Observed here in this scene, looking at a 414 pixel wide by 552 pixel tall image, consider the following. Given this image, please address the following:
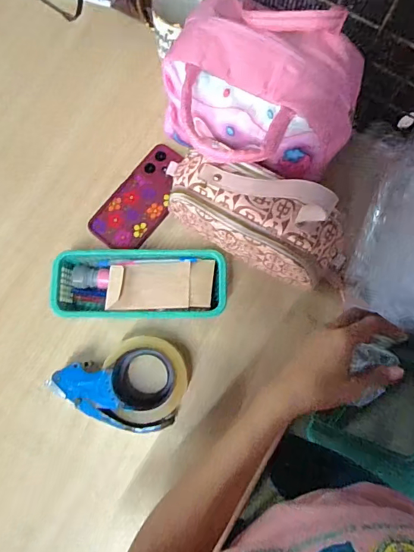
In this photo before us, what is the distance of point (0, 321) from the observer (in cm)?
61.0

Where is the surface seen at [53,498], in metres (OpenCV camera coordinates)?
(-0.209, 0.304, 0.577)

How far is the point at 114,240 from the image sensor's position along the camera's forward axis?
604mm

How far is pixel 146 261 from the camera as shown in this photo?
576 millimetres

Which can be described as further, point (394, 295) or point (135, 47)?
point (135, 47)

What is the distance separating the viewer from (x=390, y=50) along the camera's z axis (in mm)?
506

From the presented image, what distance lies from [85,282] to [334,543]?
0.426 meters

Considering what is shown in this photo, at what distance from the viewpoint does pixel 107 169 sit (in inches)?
25.10

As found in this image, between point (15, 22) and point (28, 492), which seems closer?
point (28, 492)

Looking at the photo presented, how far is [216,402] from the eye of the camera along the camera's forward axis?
0.579 m

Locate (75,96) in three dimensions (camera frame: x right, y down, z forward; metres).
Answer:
(-0.209, -0.286, 0.672)

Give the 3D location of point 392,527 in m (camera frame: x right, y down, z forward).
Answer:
(0.120, 0.163, 0.274)

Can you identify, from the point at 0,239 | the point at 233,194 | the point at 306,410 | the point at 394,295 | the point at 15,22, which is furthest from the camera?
the point at 15,22

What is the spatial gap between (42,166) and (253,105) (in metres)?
0.362

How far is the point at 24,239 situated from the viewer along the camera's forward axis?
62.7 cm

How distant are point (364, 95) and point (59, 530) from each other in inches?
28.51

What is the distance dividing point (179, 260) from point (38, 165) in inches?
10.97

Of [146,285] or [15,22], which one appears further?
[15,22]

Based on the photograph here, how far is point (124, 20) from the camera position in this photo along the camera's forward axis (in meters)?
0.667

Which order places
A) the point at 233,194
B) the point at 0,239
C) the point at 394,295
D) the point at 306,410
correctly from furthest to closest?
the point at 0,239, the point at 394,295, the point at 233,194, the point at 306,410

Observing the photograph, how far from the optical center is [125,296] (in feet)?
1.814

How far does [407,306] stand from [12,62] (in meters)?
0.715

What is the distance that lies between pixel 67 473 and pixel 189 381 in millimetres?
210
